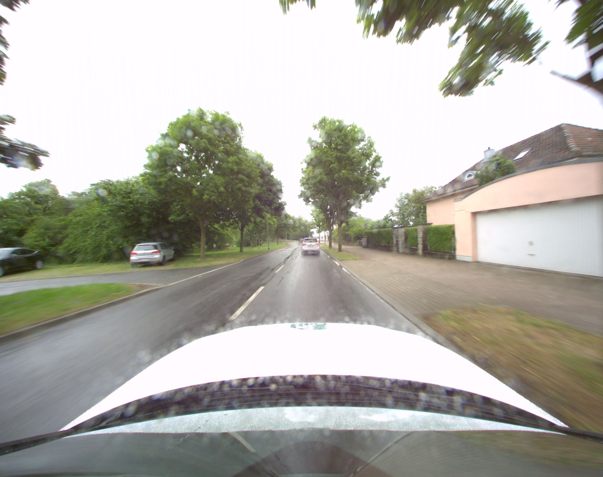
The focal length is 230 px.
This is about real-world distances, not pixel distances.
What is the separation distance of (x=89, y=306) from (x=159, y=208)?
44.2ft

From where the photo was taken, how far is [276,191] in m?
26.1

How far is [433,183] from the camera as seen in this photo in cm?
3021

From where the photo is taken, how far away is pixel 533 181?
797 cm

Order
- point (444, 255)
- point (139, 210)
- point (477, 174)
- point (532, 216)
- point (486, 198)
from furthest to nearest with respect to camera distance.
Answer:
point (139, 210)
point (477, 174)
point (444, 255)
point (486, 198)
point (532, 216)

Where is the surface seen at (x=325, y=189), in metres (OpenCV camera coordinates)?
(1.72, -4.13, 19.96)

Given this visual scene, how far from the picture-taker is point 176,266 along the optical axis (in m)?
13.9

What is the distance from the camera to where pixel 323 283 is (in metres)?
7.59

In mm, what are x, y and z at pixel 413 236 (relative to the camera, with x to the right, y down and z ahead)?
(7683, -43, 16152)

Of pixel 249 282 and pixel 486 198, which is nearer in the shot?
pixel 249 282

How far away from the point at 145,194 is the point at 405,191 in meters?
33.2

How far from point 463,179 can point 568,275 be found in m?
17.3

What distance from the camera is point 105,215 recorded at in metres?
17.9

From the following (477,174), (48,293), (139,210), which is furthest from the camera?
(139,210)

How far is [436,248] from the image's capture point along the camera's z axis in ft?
44.7

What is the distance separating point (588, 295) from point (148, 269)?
17.1 m

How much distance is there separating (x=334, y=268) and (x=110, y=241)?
16536 mm

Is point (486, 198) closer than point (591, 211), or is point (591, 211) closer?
point (591, 211)

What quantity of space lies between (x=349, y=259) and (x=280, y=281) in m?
7.80

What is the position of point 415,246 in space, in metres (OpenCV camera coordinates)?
(7.79, 0.65, 16.05)

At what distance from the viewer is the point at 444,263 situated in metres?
10.3

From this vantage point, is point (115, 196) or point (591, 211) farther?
point (115, 196)

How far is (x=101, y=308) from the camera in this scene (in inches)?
199
